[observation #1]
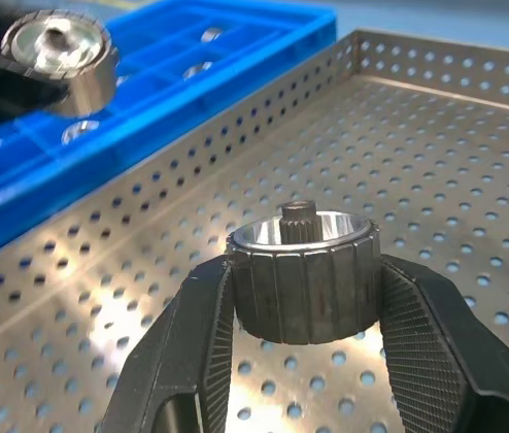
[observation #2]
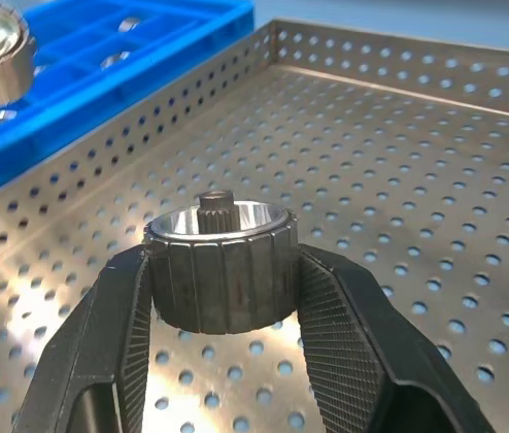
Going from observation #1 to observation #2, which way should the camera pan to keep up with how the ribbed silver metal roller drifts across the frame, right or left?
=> left
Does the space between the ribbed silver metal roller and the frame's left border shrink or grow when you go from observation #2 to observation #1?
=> grow
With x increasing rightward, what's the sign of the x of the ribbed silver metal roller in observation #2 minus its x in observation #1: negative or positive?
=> negative
